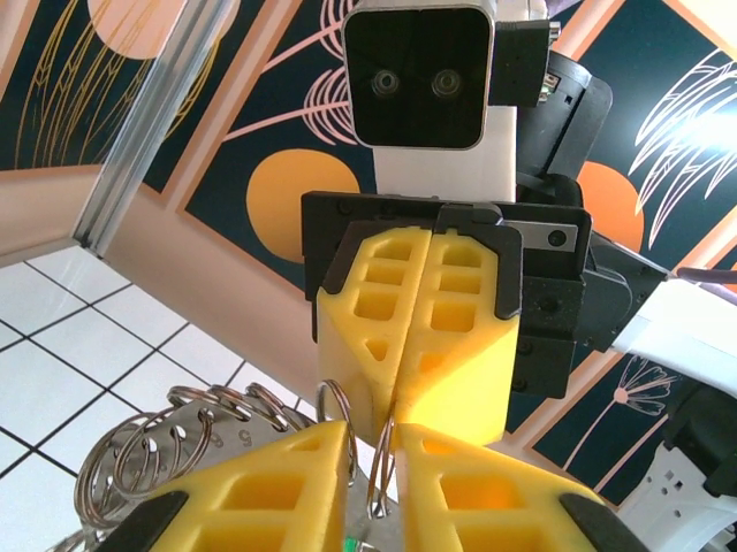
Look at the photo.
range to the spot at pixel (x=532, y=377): 16.4 cm
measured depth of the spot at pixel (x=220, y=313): 76.0 cm
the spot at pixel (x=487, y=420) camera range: 10.9 cm
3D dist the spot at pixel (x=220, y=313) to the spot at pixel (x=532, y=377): 66.9 cm
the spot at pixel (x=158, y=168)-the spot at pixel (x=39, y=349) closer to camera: The spot at pixel (x=39, y=349)
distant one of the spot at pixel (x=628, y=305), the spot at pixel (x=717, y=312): The spot at pixel (x=717, y=312)
